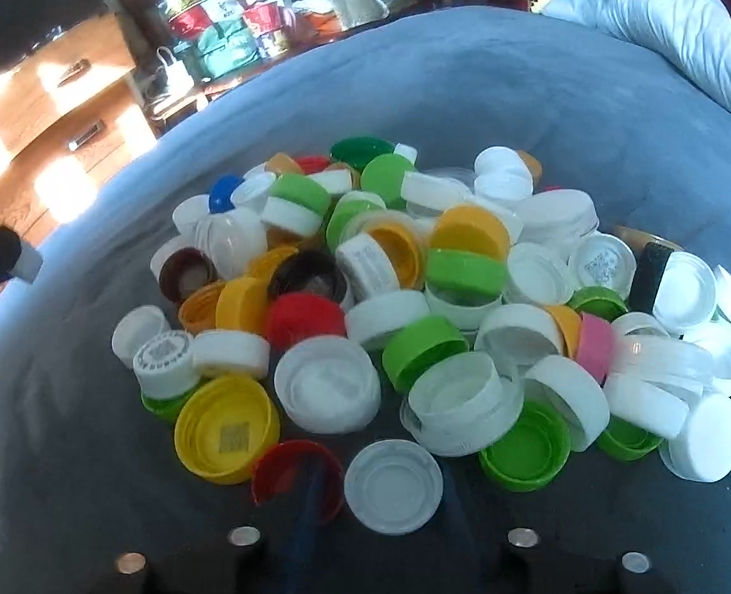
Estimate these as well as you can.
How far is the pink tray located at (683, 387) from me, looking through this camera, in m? No pink tray in view, so I can't say.
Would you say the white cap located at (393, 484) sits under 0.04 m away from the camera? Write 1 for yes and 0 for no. 0
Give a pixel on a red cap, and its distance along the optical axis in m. (284, 469), 0.109 m
